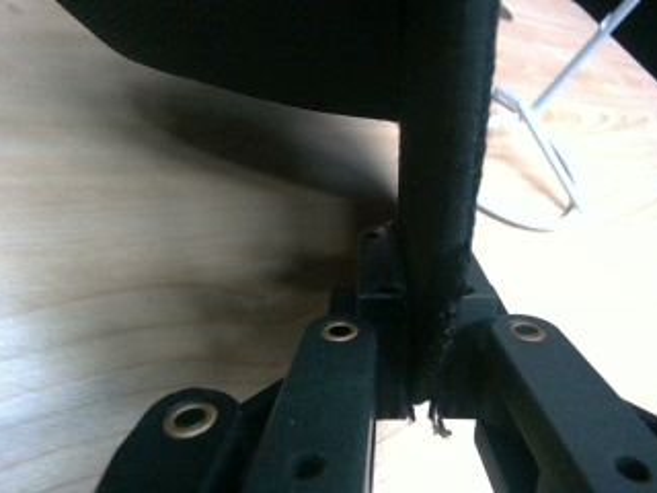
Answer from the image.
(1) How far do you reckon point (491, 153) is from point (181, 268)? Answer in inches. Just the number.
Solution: 8.1
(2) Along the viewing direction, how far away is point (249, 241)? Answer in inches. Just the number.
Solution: 6.7
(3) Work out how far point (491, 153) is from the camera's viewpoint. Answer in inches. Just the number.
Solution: 10.8
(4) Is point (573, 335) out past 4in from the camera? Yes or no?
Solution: yes
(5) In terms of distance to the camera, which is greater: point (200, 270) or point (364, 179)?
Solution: point (364, 179)
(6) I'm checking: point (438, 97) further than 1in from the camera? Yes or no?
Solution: yes
